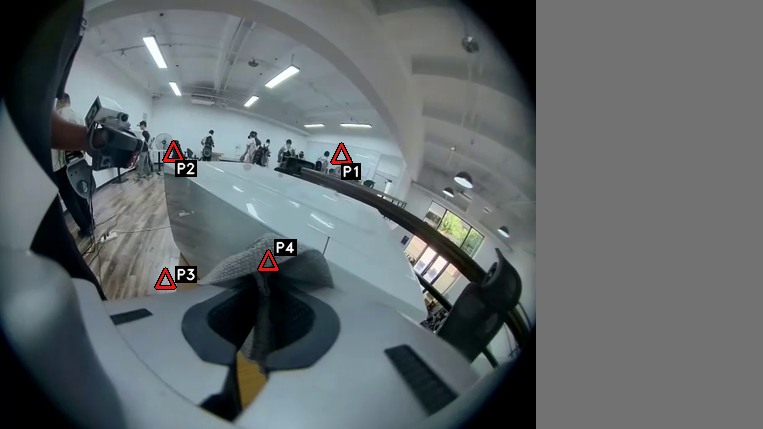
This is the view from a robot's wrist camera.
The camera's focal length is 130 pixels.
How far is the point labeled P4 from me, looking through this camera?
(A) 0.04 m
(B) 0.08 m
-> (B) 0.08 m
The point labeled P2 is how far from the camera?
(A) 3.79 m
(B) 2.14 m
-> (A) 3.79 m
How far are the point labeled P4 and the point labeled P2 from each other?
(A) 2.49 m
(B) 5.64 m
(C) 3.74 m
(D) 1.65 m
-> (B) 5.64 m
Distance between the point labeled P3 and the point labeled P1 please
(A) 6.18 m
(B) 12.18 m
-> (A) 6.18 m
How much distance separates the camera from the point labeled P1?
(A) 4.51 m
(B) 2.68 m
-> (A) 4.51 m
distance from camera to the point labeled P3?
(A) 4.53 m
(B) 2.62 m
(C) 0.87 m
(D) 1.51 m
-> (C) 0.87 m
